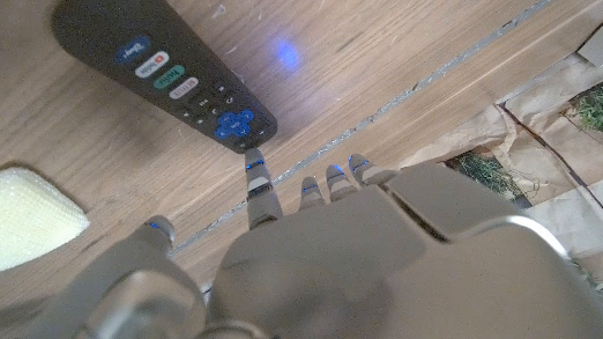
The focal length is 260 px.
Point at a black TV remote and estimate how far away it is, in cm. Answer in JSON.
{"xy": [118, 27], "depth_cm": 10.3}
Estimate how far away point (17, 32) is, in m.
0.102
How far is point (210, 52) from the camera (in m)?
0.131
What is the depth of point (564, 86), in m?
0.471
